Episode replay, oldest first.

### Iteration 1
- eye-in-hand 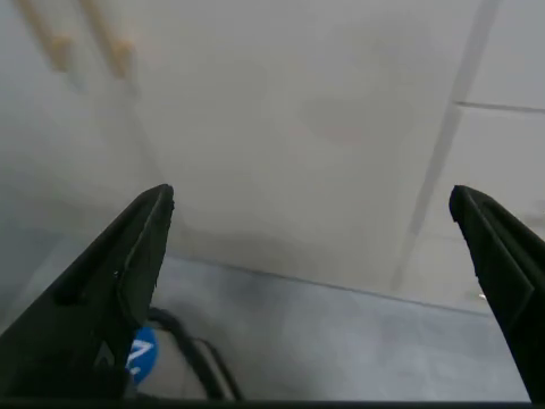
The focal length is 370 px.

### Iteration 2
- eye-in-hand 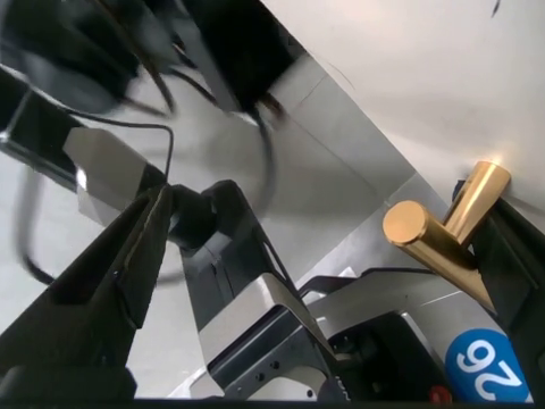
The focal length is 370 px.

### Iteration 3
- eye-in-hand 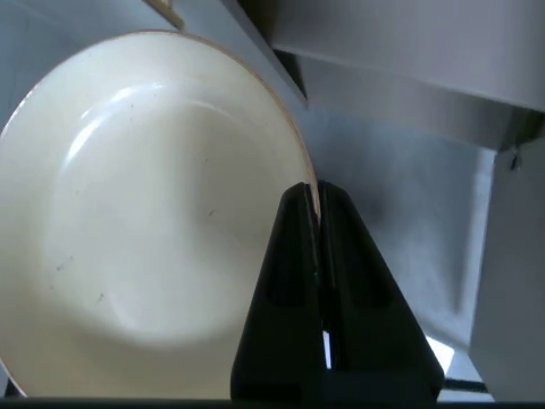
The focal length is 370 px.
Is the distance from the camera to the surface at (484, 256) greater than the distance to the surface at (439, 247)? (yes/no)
no

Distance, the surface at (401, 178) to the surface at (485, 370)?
0.421 meters or so.

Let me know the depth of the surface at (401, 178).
Looks like 0.845 meters.

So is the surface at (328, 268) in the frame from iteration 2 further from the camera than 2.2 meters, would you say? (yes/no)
no

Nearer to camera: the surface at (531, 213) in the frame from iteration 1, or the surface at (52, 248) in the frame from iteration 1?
The surface at (531, 213) in the frame from iteration 1 is closer to the camera.

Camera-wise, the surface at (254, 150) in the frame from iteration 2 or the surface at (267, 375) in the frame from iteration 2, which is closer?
I'd say the surface at (267, 375) in the frame from iteration 2.

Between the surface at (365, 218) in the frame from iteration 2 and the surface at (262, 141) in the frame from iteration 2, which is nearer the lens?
It looks like the surface at (262, 141) in the frame from iteration 2 is nearer.

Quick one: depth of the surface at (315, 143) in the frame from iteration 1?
0.488 meters.

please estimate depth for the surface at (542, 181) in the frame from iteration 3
Roughly 0.489 meters from the viewpoint.

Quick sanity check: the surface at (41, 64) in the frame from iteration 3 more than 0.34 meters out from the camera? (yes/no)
yes

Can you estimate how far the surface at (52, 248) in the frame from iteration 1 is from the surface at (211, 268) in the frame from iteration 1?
Around 0.402 meters, point to point.

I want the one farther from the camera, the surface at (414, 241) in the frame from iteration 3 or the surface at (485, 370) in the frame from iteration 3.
The surface at (414, 241) in the frame from iteration 3 sits farther back.

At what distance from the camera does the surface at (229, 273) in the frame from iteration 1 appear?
That's 0.847 meters.

